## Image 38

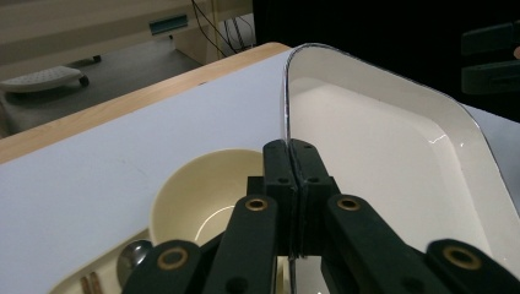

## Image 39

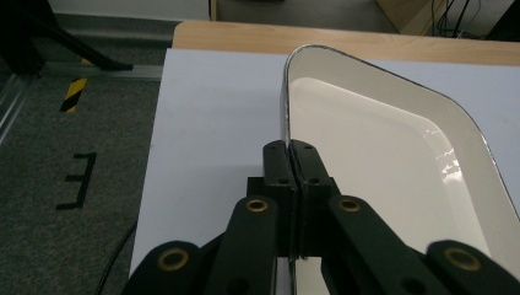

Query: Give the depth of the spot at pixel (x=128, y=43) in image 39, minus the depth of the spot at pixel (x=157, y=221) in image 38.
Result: 1.047 metres
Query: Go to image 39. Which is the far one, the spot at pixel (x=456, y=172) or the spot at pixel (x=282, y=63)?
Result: the spot at pixel (x=282, y=63)
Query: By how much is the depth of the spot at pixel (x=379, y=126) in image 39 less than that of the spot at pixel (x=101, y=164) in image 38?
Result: 0.102 metres
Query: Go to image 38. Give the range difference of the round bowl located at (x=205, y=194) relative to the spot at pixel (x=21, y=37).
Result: -0.772 metres
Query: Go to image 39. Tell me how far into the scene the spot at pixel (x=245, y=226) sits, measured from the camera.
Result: 0.063 metres
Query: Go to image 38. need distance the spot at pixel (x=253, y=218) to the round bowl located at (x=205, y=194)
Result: 0.202 metres
